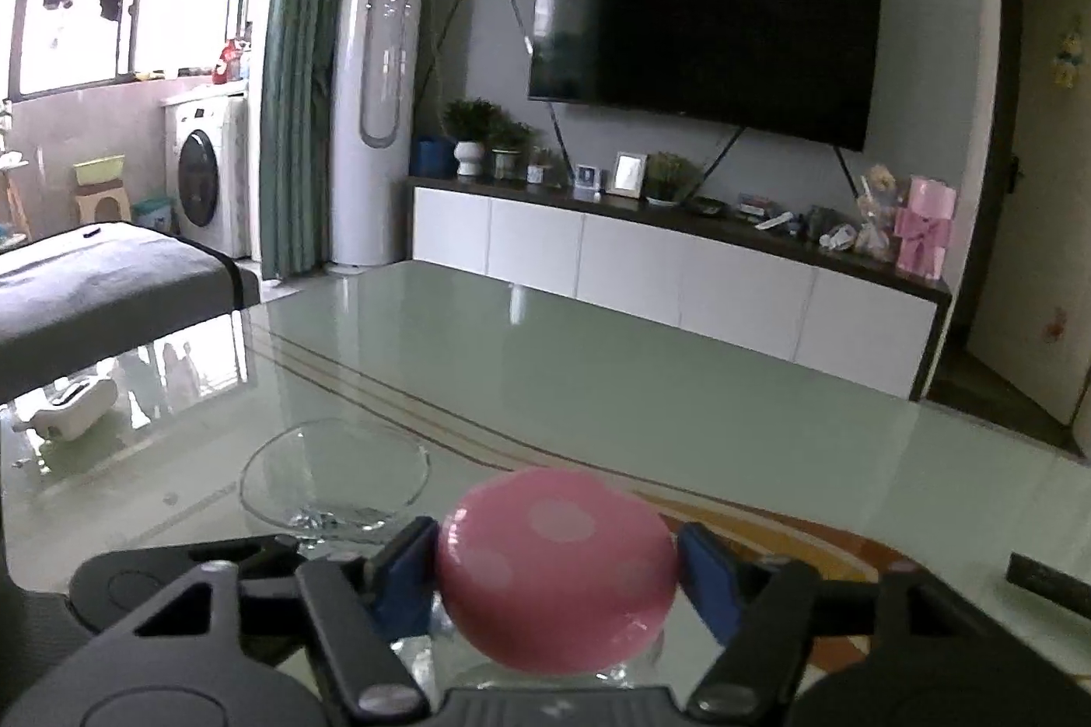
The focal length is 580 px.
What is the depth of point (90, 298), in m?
0.723
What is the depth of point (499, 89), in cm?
226.6
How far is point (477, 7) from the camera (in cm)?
220.6
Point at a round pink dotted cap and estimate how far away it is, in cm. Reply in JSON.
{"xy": [556, 568], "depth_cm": 11.7}
